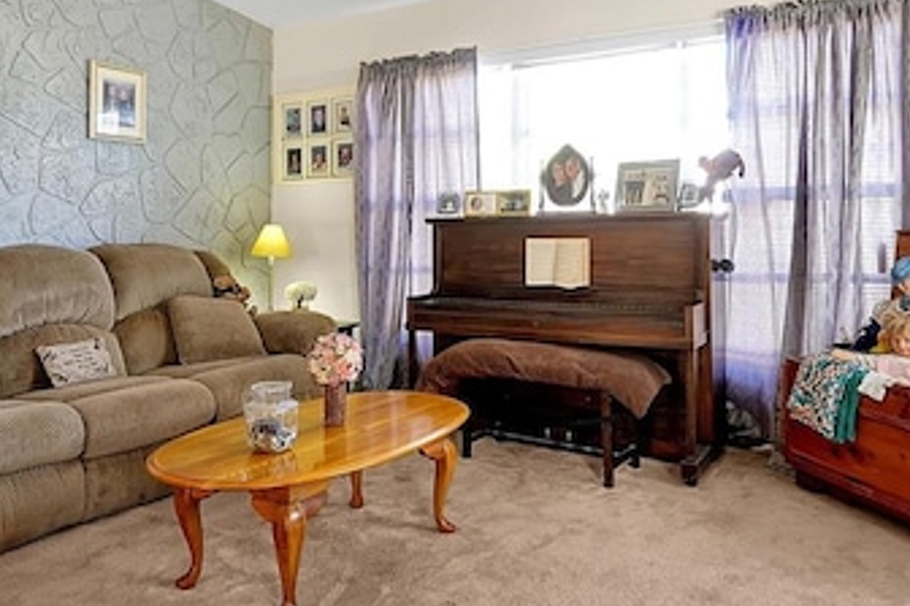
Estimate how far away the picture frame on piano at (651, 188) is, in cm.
372.9
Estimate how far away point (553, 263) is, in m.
3.820
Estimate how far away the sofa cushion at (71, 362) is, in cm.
334.0
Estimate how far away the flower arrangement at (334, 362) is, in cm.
255.3
